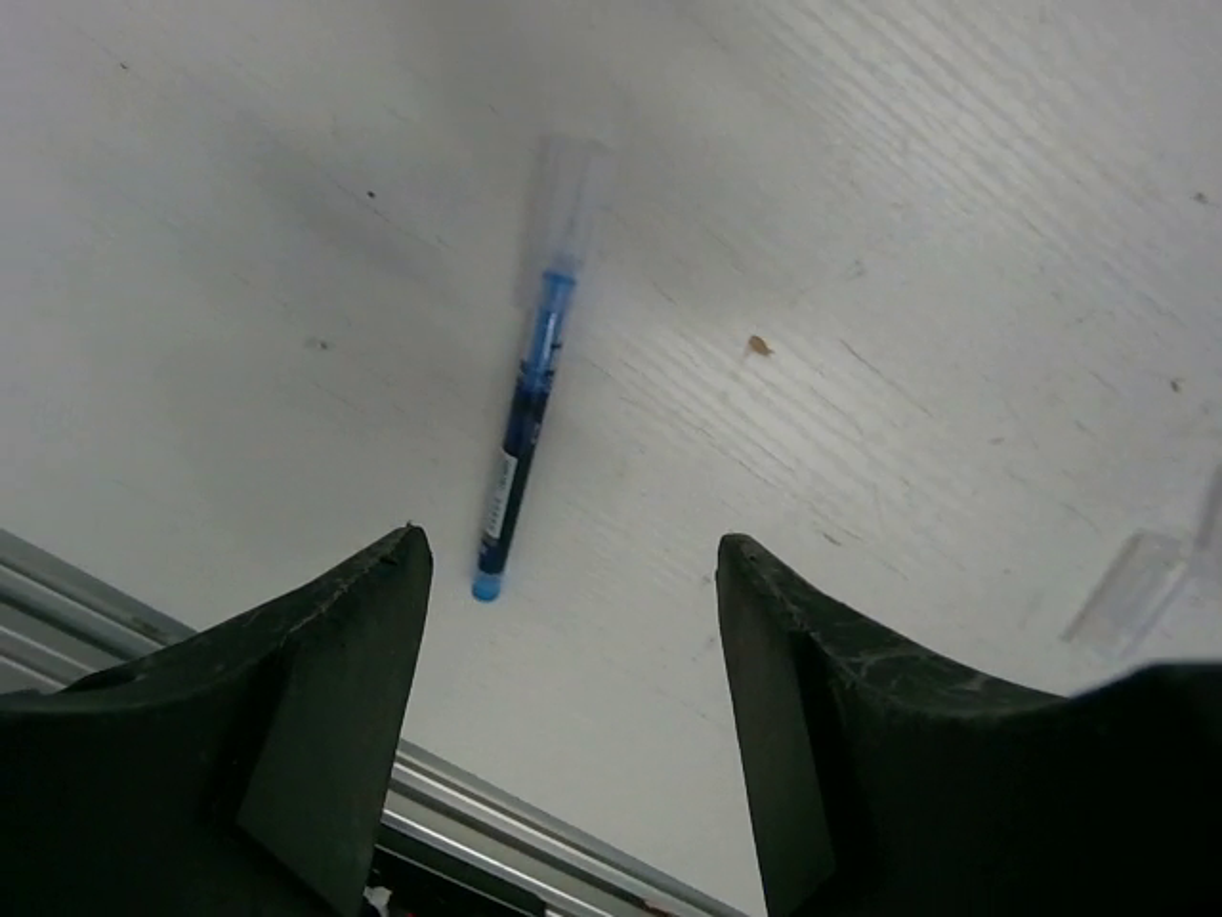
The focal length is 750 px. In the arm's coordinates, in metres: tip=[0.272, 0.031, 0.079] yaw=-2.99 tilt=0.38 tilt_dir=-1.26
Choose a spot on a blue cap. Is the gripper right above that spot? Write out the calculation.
Blue cap: at (485, 587)
Where the gripper would land: (595, 404)
Error right in the picture ≈ -0.035 m
Error up in the picture ≈ -0.062 m
Picture right, in the arm's axes = (cos(yaw), sin(yaw)) = (cos(-2.99), sin(-2.99)) = (-0.989, -0.151)
Picture up, in the arm's axes = (-sin(yaw), cos(yaw)) = (0.151, -0.989)
Move = error right × picture right + error up × picture up = -0.035 × (-0.989, -0.151) + (-0.062) × (0.151, -0.989) = (0.025, 0.067) m
Target = tip + move = (0.272, 0.031) + (0.025, 0.067) = (0.297, 0.098) m
Distance to move = √(0.025² + 0.067²) = 0.072 m
Lined up (within 0.02 m)? 0.072 ≥ 0.02, so no
